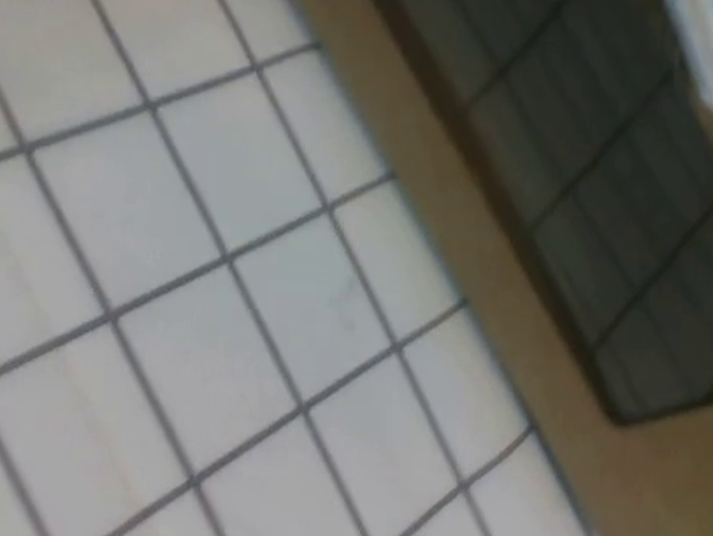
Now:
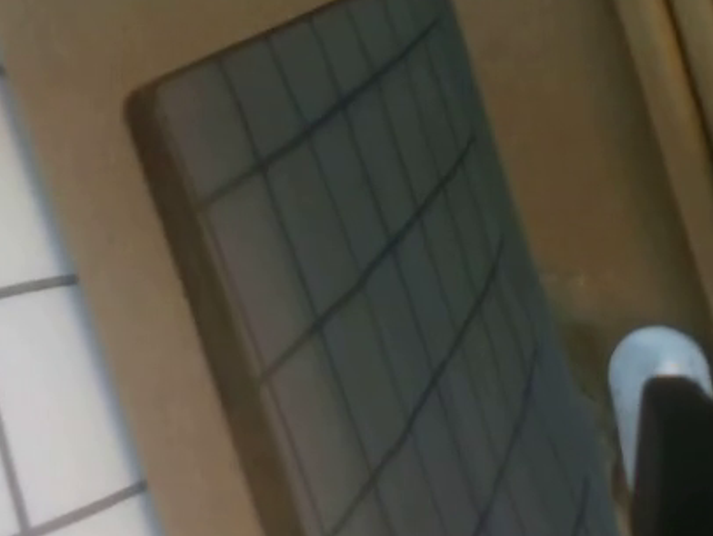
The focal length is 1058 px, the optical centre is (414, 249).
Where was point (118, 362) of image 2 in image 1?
[360, 89]
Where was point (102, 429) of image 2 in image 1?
[361, 139]
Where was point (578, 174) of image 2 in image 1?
out of view
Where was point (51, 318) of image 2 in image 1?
[312, 71]
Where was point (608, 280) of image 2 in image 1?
out of view
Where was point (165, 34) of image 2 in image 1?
out of view
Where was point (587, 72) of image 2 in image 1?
out of view
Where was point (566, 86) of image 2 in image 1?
out of view
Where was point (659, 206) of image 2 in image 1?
out of view
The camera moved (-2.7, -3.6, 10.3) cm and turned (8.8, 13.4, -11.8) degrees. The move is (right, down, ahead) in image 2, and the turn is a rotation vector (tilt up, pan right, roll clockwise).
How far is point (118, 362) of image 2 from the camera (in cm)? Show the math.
Match in image 1: (360, 89)
Lens distortion: small
With the camera's turn undone = (360, 89) rotated by (-8.8, -13.4, 11.8) degrees = (126, 216)
Parallax in y = 216 − 362 = -146 px
Pixels from centre = 216 − 249 = -33 px
Depth = (focal length × move down − pixels from centre × move ahead) ÷ parallax = (1058 × (-3.6) − (-33) × 10.3) ÷ (-146) = (-3808.8 − (-339.9)) ÷ (-146) = -3468.9 ÷ (-146) = 23.8 cm
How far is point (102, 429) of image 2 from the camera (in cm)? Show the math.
Match in image 1: (361, 139)
Lens distortion: small
With the camera's turn undone = (361, 139) rotated by (-8.8, -13.4, 11.8) degrees = (115, 265)
Parallax in y = 265 − 429 = -164 px
Pixels from centre = 265 − 249 = 16 px
Depth = (focal length × move down − pixels from centre × move ahead) ÷ parallax = (1058 × (-3.6) − 16 × 10.3) ÷ (-164) = (-3808.8 − 164.8) ÷ (-164) = -3973.6 ÷ (-164) = 24.2 cm
